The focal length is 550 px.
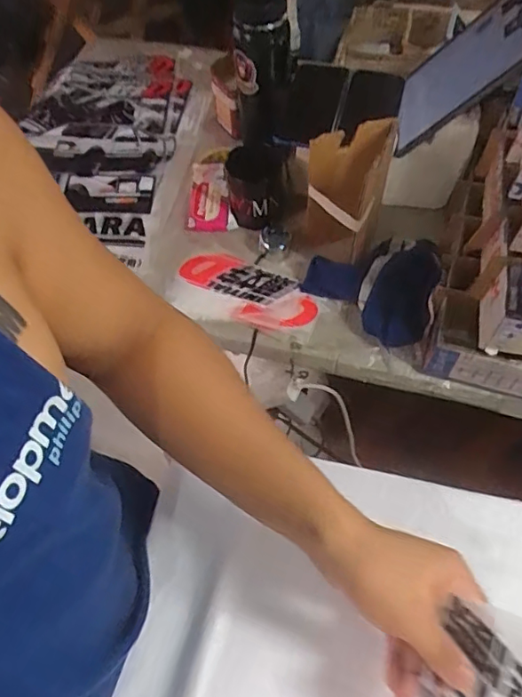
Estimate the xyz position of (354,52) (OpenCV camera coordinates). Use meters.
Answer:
(0.157, -0.495, 0.926)

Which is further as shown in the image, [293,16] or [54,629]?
[293,16]

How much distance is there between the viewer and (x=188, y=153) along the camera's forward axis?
95.4cm

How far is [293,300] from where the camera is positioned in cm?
79.0

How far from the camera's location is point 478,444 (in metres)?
1.50

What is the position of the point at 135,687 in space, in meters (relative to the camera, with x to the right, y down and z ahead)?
(-0.102, 0.275, 0.449)

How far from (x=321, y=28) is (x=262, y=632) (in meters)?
1.19

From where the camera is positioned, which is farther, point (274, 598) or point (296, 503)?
point (274, 598)

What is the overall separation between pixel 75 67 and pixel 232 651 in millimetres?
1085

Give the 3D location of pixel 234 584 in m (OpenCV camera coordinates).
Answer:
(-0.023, 0.206, 0.483)

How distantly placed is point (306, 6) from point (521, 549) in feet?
3.65

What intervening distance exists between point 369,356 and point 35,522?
54.0cm

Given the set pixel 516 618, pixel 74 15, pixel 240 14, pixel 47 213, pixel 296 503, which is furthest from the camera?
pixel 74 15

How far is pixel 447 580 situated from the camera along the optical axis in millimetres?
373

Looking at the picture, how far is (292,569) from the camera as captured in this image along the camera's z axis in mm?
481

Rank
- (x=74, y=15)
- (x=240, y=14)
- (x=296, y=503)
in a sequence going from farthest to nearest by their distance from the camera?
(x=74, y=15)
(x=240, y=14)
(x=296, y=503)

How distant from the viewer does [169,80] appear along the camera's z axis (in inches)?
41.61

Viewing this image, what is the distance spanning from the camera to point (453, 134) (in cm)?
74.0

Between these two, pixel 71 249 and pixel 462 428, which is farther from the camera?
pixel 462 428

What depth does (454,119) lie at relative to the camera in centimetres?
73.8

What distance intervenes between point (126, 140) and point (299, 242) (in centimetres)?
37.6

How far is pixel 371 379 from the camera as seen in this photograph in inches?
29.65

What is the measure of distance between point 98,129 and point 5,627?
36.14 inches
